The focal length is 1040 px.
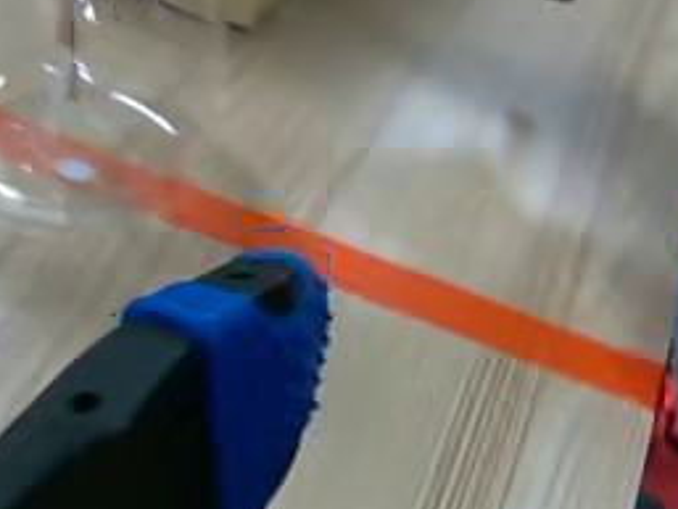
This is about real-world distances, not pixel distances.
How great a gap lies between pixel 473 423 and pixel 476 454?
11mm

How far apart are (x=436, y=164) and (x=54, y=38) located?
0.484 ft

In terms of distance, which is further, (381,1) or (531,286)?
(381,1)

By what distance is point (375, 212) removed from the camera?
358 millimetres

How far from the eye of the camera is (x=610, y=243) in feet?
1.187

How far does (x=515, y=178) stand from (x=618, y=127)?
6.2 cm

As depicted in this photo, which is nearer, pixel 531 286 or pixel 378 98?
pixel 531 286

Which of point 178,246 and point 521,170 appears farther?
point 521,170

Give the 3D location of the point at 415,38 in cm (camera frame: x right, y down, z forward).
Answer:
(3.3, -9.2, 43.9)

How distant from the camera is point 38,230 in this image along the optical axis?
0.330m

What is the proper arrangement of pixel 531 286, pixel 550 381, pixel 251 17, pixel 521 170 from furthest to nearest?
pixel 251 17 → pixel 521 170 → pixel 531 286 → pixel 550 381

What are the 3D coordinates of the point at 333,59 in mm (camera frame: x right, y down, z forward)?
(-2, -78, 419)

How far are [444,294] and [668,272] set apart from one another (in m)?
0.083

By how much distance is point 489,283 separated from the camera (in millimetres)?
340

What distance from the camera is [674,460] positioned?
1.011 ft

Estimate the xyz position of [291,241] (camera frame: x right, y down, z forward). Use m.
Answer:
(-0.015, -0.004, 0.342)

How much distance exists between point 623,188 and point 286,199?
0.421 ft

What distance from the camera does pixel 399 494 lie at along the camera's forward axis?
278 mm

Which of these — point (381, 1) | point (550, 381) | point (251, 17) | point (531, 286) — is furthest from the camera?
point (381, 1)

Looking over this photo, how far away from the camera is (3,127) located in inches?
14.24

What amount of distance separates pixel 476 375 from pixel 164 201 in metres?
0.118

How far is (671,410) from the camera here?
1.017ft

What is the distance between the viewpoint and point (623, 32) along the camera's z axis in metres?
0.464
